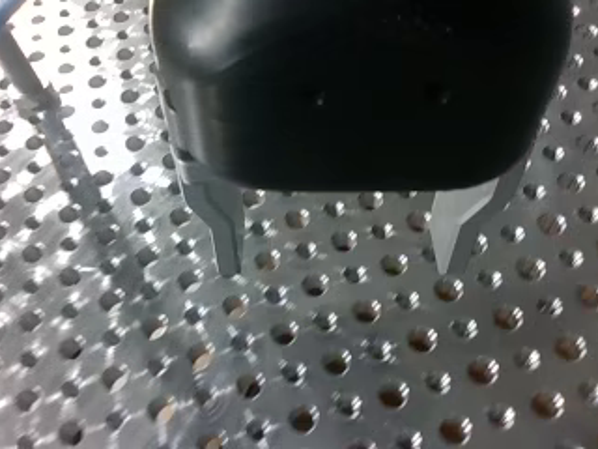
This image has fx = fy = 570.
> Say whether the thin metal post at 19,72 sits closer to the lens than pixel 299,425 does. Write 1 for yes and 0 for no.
0
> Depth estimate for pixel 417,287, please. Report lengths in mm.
about 190 mm
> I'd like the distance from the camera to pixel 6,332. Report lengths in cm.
about 20 cm
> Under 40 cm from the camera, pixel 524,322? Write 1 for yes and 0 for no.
1
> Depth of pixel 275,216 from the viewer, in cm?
about 21 cm
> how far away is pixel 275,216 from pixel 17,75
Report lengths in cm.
about 13 cm
